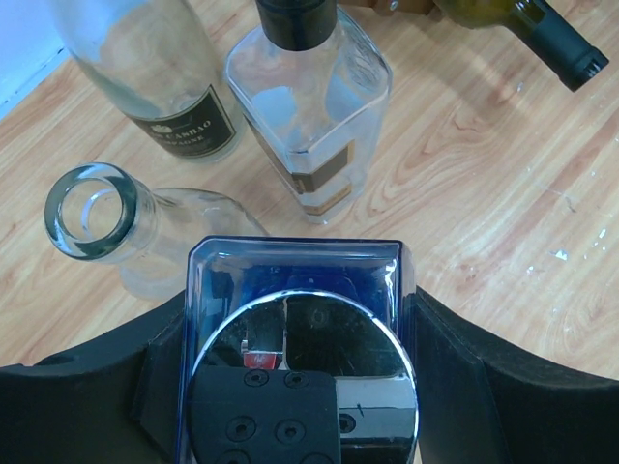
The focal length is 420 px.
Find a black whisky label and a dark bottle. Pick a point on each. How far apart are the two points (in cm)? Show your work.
Black whisky label: pixel (195, 130), depth ≈ 31.5 cm
Dark bottle: pixel (529, 26), depth ≈ 30.3 cm
Difference across the image ≈ 25.9 cm
Depth difference = 31.5 − 30.3 = 1.2 cm
Straight-line distance = √(difference across the image² + depth difference²) = √(25.9² + 1.2²) = 25.9 cm
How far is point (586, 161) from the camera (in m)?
0.373
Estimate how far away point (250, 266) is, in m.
0.115
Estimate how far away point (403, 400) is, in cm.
9.8
